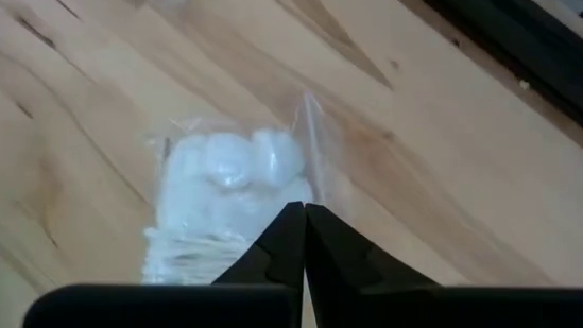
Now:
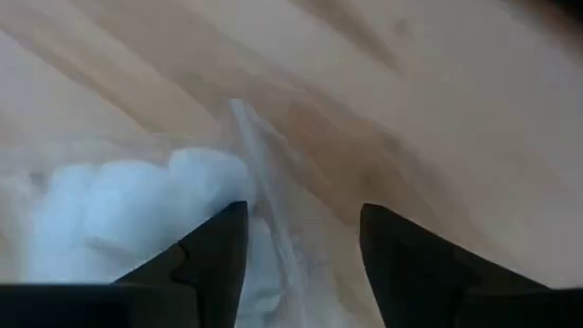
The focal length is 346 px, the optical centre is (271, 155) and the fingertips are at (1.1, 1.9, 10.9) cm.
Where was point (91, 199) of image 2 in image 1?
[204, 156]
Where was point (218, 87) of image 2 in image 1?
[275, 94]
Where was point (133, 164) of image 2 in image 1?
[228, 137]
